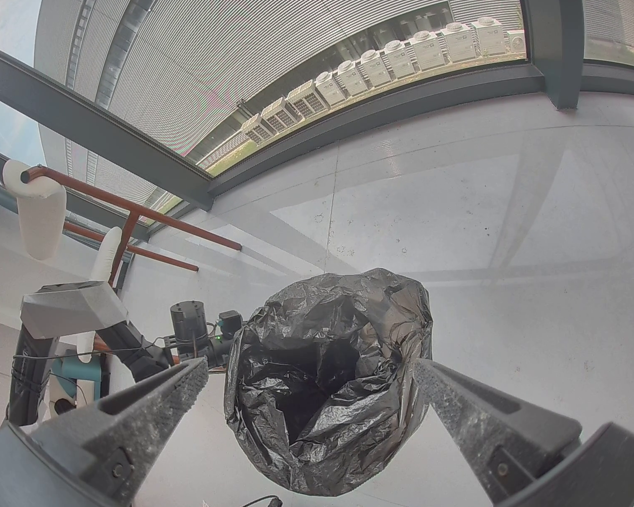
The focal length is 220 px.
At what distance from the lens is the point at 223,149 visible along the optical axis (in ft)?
2.806

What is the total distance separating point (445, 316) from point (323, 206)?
0.414 metres

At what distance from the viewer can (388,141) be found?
0.555 metres

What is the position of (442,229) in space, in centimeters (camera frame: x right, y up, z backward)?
(25.3, 4.8, -40.2)

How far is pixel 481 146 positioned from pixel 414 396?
0.528 m

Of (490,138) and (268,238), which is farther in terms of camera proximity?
(268,238)

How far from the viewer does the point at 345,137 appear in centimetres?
64.7

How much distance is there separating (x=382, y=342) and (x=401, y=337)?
0.019m

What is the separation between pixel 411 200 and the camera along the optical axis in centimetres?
46.1

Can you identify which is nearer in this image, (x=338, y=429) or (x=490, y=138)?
(x=338, y=429)

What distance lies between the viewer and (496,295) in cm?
30.8

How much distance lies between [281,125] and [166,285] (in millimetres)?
1073

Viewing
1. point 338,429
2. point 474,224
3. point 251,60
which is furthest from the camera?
point 251,60

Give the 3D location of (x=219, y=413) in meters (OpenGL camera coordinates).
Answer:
(-0.312, -0.515, -0.564)

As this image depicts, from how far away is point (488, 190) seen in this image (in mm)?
365

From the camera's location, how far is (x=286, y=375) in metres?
0.259

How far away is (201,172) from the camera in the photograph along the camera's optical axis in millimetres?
1001

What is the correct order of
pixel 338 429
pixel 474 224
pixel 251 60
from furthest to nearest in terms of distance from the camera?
pixel 251 60
pixel 474 224
pixel 338 429

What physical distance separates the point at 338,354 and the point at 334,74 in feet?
2.253

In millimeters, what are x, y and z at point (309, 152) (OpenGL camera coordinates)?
(-24, 357, -731)

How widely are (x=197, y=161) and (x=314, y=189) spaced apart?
0.694m

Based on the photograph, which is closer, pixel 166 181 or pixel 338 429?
pixel 338 429

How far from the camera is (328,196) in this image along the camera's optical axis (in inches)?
23.99
